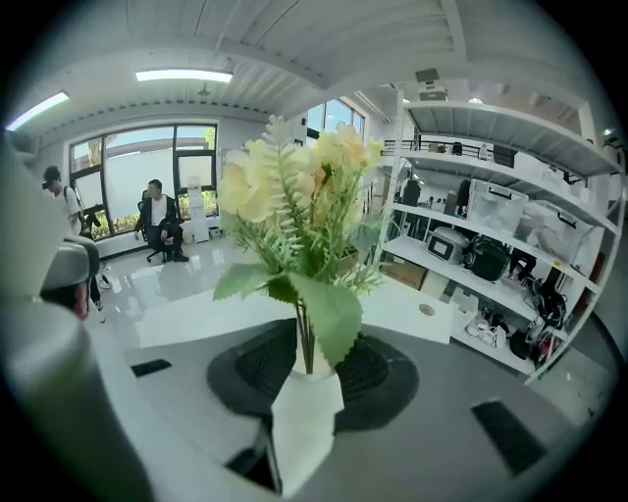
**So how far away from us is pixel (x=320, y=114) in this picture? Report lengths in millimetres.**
3607 mm

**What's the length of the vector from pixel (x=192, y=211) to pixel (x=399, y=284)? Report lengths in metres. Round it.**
3.30 m

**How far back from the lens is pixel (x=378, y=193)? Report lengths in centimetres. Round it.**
481 cm

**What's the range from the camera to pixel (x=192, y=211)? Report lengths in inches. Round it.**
91 in

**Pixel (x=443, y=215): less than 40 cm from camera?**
no

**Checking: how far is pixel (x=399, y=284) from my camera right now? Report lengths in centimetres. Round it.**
51 cm

